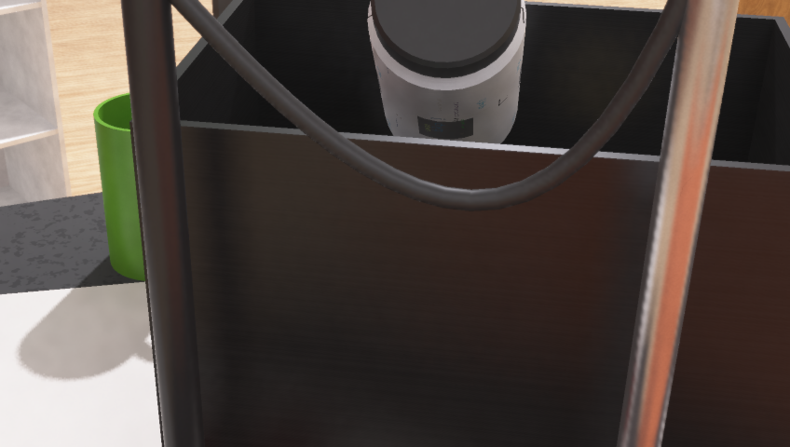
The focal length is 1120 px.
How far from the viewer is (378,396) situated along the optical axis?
52.1cm

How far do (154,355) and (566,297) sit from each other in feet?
0.638

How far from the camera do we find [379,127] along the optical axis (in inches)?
26.35

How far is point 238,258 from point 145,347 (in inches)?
9.29

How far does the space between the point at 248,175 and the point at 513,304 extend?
12.7 centimetres

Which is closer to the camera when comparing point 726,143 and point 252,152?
point 252,152

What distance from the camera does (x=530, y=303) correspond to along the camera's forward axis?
48.6cm

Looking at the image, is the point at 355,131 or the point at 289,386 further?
the point at 355,131

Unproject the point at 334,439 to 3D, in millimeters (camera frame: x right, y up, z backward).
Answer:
(-29, -103, -536)

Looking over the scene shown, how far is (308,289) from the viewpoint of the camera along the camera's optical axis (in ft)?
1.632

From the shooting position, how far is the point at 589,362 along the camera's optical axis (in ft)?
1.630

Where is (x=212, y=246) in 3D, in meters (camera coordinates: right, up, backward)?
(-0.080, -0.010, -0.493)

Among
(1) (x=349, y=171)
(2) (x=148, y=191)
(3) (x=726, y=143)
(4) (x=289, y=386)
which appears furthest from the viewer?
(3) (x=726, y=143)

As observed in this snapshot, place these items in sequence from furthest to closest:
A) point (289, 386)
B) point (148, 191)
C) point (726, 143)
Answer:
point (726, 143)
point (289, 386)
point (148, 191)

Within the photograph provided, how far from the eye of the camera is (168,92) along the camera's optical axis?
1.358 feet

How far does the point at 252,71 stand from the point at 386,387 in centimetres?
17.9

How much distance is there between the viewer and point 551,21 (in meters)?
0.625

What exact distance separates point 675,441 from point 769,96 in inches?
8.17

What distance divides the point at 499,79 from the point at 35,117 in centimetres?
157.1

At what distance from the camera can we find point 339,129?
0.674 m

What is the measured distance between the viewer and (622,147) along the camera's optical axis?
25.80 inches

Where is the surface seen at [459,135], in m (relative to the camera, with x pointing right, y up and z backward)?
(0.033, 0.045, -0.574)

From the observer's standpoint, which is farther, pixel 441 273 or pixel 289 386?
pixel 289 386
